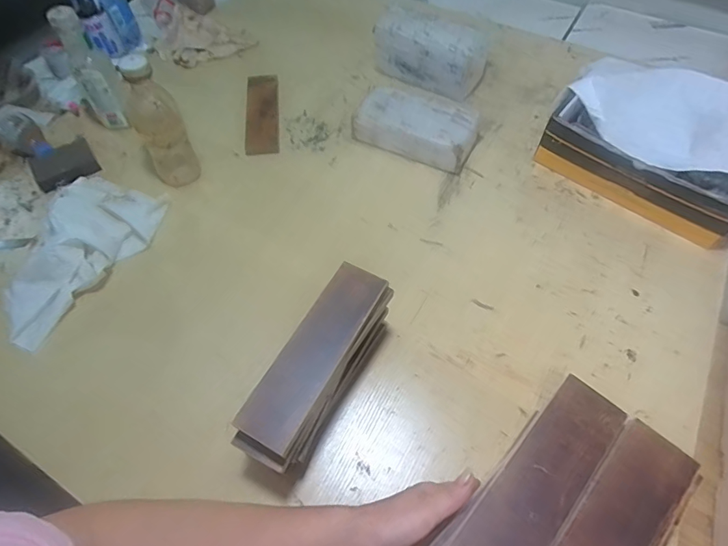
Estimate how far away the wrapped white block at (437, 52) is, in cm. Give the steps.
Opposite edges: (373, 31), (483, 71)
True span ≈ 23.5 cm
Apparent span = √((483 − 373)² + (71 − 31)²) = 117 px
Focal length ≈ 430 px
Distance = focal length × true span ÷ apparent span = 430 × 23.5 ÷ 117 = 86.4 cm
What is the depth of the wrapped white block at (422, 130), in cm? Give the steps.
Opposite edges: (359, 105), (474, 146)
True span ≈ 21.8 cm
Apparent span = √((474 − 359)² + (146 − 105)²) = 122 px
Distance = focal length × true span ÷ apparent span = 430 × 21.8 ÷ 122 = 76.8 cm
